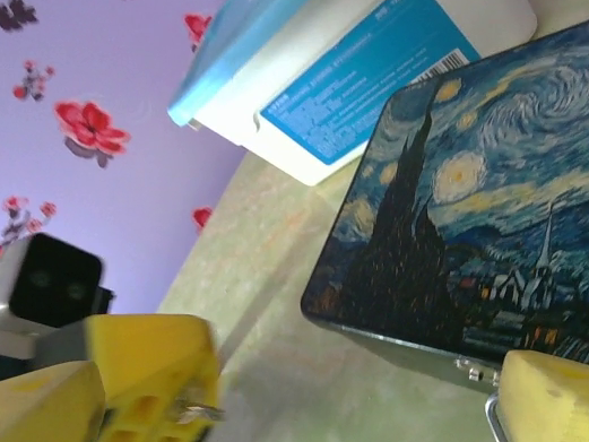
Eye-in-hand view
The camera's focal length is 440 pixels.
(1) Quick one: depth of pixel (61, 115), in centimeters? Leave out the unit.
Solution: 67.2
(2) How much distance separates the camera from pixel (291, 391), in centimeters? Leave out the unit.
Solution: 36.6
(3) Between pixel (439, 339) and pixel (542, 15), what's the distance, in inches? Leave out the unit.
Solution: 13.0
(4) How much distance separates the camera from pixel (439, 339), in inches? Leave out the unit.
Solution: 7.4
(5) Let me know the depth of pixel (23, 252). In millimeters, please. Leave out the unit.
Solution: 198
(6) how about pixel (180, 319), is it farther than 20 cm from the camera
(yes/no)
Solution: No.
